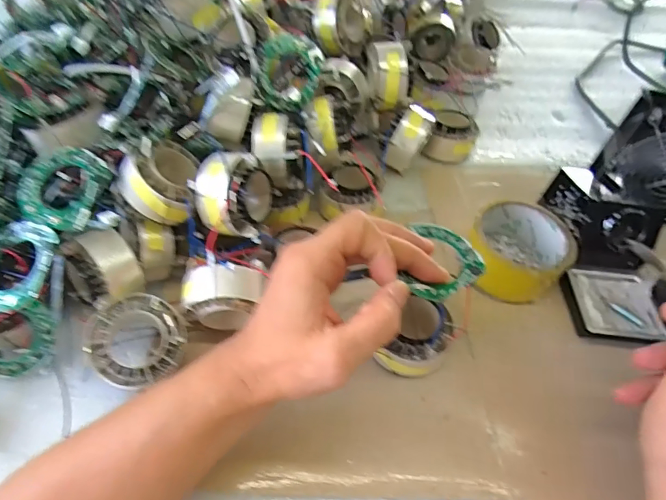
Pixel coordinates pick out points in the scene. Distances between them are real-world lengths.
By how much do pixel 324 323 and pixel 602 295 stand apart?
0.968 feet

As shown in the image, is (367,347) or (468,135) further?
(468,135)

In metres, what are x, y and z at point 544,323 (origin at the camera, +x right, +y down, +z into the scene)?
(0.185, 0.065, 0.412)

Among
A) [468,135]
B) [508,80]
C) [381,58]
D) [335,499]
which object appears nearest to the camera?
[335,499]

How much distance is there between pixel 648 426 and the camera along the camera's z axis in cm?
27.4

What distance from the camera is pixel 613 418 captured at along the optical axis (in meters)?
0.347

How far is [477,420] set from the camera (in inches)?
13.68

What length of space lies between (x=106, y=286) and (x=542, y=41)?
0.777 meters

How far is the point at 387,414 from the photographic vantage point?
0.359 metres

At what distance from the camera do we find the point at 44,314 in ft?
1.080

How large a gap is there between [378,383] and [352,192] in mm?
181

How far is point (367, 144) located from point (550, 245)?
8.37 inches

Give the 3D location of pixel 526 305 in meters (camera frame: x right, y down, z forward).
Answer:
(0.174, 0.050, 0.422)

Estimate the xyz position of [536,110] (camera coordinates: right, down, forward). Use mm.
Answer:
(274, -189, 631)

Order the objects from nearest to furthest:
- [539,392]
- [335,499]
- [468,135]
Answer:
[335,499] < [539,392] < [468,135]

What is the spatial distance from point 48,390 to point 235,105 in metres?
0.270

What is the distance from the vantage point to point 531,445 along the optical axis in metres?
0.340

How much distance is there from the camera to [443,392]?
0.359 meters

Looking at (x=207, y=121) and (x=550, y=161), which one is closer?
(x=207, y=121)

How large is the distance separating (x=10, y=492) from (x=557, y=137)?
0.646 metres

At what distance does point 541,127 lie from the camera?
0.610m

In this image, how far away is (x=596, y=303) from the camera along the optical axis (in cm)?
40.5

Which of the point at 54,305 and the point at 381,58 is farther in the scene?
the point at 381,58
